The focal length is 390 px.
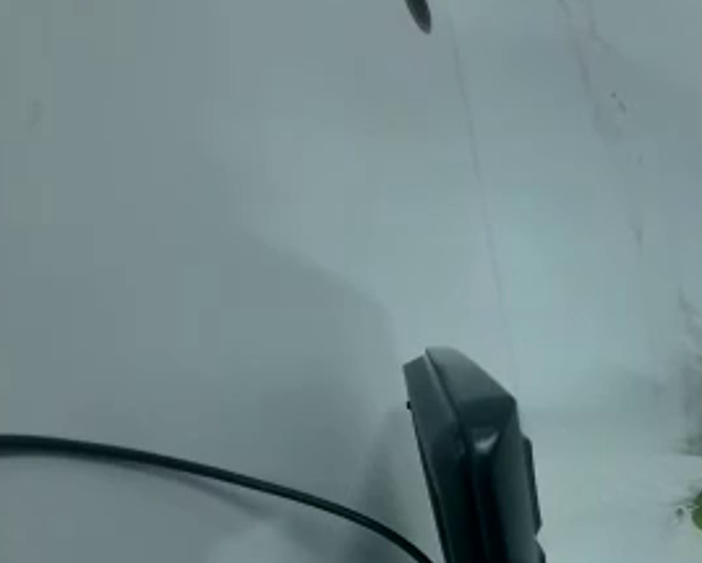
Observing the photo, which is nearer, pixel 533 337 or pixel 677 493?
pixel 677 493

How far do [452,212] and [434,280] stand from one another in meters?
0.093

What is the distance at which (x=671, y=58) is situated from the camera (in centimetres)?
34.7

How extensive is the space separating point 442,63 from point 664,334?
15.81 inches

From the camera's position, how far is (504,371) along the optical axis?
42.5 centimetres

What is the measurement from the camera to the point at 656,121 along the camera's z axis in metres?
0.357

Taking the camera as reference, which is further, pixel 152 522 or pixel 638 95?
pixel 638 95

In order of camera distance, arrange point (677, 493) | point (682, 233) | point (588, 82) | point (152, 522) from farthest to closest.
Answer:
point (588, 82)
point (682, 233)
point (677, 493)
point (152, 522)

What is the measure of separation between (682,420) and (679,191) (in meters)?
0.271

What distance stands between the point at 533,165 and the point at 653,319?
0.749ft

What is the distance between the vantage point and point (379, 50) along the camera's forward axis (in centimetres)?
33.2

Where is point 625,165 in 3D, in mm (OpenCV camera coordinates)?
(286, -149, 375)

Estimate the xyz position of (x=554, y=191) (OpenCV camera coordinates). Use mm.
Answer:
(221, -114, 418)

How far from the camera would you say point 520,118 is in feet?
1.458

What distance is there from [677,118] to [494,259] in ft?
0.888

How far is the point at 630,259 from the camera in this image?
36.7 centimetres

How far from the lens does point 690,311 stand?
0.324 metres

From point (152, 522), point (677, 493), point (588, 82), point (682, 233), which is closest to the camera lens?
point (152, 522)

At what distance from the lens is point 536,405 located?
41.9 centimetres

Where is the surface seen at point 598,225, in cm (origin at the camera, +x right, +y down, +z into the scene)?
(26.5, -7.7, 38.9)

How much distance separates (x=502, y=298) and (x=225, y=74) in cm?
36.0

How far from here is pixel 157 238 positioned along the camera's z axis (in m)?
0.166

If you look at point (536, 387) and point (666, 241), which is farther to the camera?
point (536, 387)
